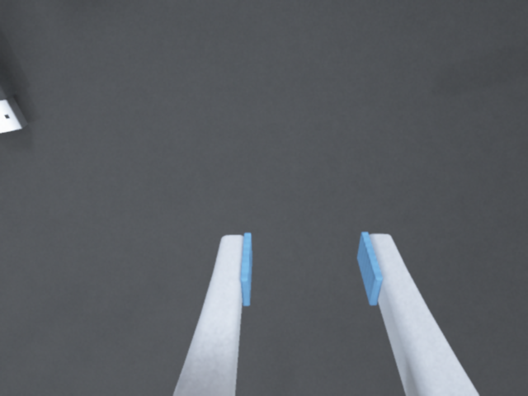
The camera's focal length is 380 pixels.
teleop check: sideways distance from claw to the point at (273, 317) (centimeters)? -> Left 0.6 centimeters.
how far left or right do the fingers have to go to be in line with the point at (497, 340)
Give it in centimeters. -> Right 12.1 centimeters.
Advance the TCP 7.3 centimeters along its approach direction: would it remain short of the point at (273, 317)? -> Nope.
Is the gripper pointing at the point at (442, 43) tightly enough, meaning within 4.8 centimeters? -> Nope.
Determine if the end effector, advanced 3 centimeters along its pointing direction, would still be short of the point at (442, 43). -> Yep.
